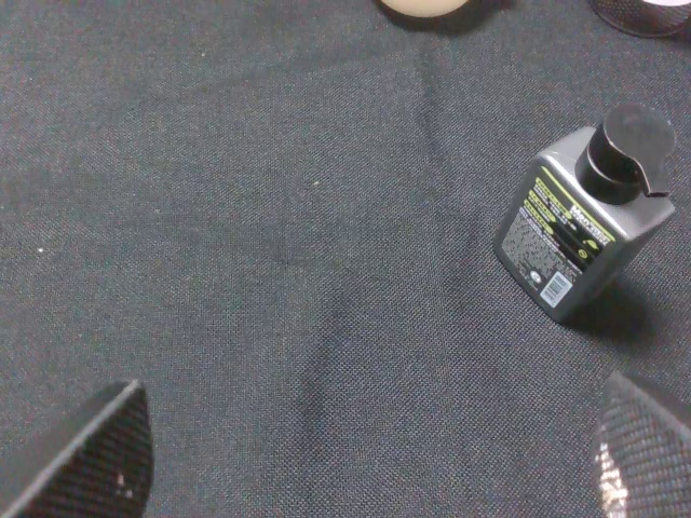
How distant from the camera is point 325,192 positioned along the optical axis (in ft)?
1.38

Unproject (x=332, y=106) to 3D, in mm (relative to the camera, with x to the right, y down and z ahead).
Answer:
(-13, -108, 451)

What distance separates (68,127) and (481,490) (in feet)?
1.11

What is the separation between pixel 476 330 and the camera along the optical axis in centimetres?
38.0

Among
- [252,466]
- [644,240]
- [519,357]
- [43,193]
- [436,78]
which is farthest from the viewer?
[436,78]

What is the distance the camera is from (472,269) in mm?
398

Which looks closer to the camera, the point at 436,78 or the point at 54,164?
the point at 54,164

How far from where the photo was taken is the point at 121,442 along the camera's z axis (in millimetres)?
99

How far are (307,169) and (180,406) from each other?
0.17 meters

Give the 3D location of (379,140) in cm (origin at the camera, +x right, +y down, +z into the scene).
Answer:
(1.9, -8.2, 43.9)

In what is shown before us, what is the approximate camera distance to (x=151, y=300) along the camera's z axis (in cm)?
38.2

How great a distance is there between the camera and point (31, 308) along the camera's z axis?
1.237ft

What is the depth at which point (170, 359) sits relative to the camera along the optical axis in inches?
14.41

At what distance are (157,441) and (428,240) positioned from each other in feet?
0.64

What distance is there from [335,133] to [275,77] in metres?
0.06

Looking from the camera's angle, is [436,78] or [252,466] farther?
[436,78]

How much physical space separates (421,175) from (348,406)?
16.0 centimetres

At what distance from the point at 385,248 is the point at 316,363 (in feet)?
0.28

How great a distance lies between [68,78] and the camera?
453 mm

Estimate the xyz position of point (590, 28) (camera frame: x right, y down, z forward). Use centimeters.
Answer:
(17.8, -17.5, 49.4)

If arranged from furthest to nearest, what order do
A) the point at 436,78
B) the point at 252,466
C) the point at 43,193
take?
the point at 436,78 → the point at 43,193 → the point at 252,466

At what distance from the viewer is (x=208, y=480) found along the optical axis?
0.34 meters

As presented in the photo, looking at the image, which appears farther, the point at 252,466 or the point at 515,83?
the point at 515,83
